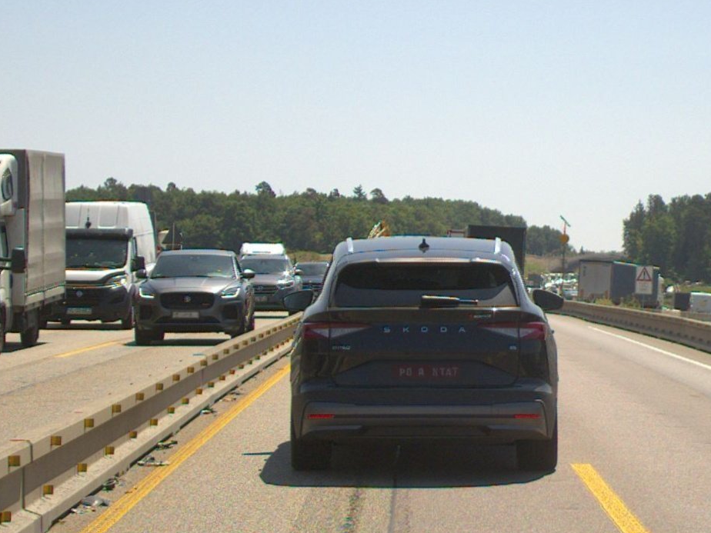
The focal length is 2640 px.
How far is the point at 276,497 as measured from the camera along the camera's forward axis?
52.8 feet

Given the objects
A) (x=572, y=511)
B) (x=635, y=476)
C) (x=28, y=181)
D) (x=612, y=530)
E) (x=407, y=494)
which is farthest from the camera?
(x=28, y=181)

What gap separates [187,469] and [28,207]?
75.9 feet

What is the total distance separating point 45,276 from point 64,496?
2719 cm

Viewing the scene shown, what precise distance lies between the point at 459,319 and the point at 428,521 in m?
2.25

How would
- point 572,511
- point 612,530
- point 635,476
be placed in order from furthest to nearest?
point 635,476, point 572,511, point 612,530

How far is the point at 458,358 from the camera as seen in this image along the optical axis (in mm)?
16526

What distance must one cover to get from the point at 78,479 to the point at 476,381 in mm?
2832

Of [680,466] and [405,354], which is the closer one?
[405,354]

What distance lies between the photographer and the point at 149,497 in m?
16.1

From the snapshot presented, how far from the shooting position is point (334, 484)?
1677 centimetres

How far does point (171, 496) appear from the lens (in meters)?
16.0

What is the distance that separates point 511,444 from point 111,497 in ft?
8.56

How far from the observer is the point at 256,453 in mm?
19474

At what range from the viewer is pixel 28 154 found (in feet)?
135

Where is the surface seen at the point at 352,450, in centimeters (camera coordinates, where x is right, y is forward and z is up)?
(-2, 1714, -119)

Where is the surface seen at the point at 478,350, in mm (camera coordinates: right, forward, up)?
(766, 16439, -519)

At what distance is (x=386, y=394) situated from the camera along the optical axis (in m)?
16.5

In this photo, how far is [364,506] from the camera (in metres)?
15.4

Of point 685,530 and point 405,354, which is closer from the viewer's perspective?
point 685,530

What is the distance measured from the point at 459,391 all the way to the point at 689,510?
192 centimetres

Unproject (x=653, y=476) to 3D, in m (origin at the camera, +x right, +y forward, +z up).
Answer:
(1.98, 17.44, -1.39)

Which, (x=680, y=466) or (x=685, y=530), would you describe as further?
(x=680, y=466)
